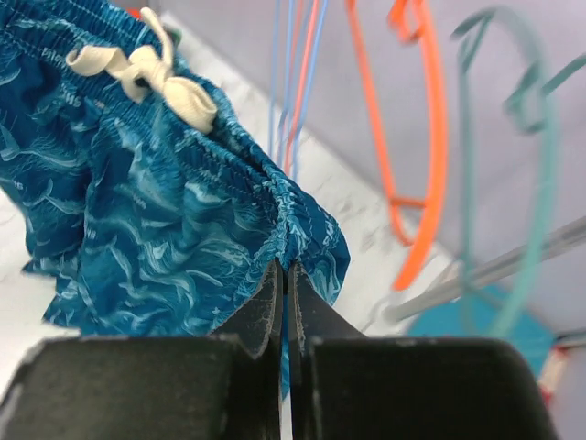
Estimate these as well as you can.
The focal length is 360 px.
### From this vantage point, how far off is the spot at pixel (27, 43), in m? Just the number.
0.210

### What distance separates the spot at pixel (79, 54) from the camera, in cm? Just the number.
20.2

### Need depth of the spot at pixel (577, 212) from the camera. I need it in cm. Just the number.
53.2

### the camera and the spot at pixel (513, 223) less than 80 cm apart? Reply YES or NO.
YES

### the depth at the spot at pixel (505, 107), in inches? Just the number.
19.9

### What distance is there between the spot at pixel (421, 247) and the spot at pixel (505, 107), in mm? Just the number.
382

